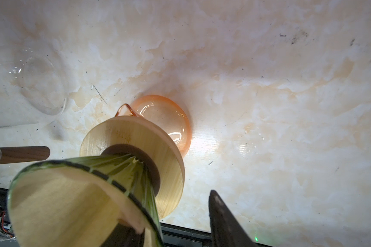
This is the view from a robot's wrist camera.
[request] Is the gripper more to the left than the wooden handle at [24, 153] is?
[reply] nope
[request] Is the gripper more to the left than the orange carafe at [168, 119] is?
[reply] nope
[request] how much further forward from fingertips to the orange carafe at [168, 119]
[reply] 0.126 meters or so.
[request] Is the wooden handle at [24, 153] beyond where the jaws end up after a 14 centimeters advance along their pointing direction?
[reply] nope
